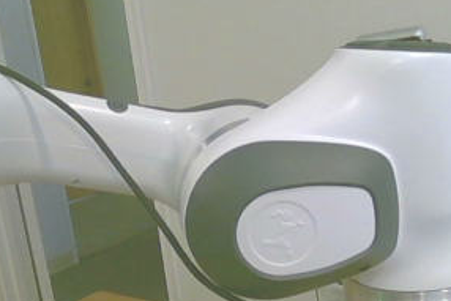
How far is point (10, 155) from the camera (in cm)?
38.0
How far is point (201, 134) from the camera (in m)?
0.38
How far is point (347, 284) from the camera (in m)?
0.37
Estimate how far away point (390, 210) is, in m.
0.31
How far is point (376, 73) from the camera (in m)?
0.31
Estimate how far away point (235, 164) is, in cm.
30.5
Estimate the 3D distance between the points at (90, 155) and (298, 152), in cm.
15.8
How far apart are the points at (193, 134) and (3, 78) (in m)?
0.12
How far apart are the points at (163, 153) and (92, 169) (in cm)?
4.8
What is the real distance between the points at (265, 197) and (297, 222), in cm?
2.1
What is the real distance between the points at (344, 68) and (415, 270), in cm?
11.4
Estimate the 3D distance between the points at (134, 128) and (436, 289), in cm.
21.0
